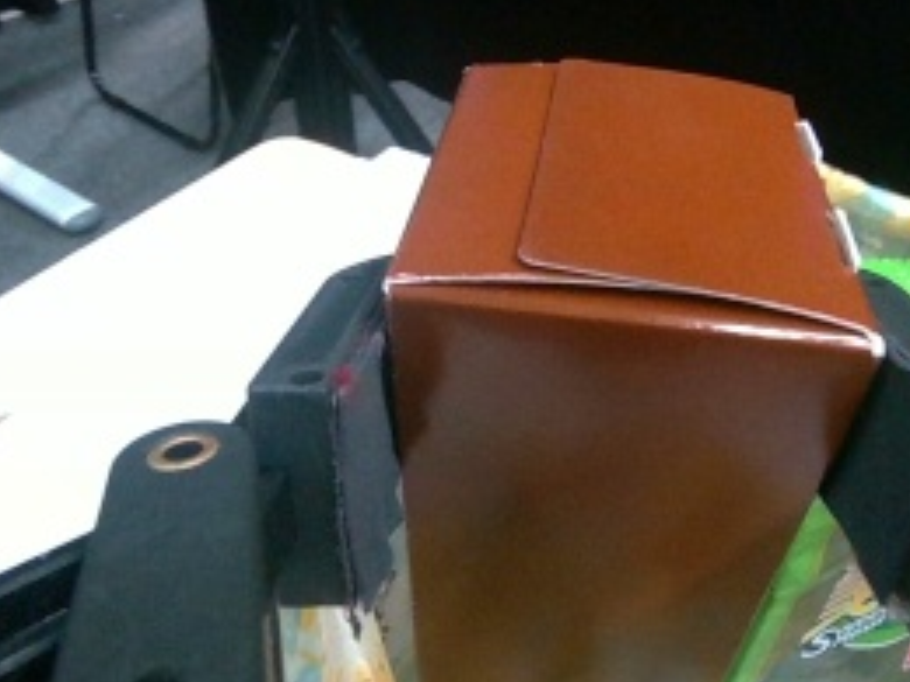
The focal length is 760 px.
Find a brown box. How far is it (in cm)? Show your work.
Position in the image: (638, 347)
Endpoints: (398, 388), (870, 380)
Apparent size = √((870 - 398)² + (388 - 380)²) = 472 px
Actual size ≈ 5.1 cm
Distance = focal length × actual size / apparent size = 760 × 5.1 / 472 = 8.2 cm
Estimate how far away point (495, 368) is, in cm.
8.2
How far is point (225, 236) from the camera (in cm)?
39.9
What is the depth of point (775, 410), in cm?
8.3
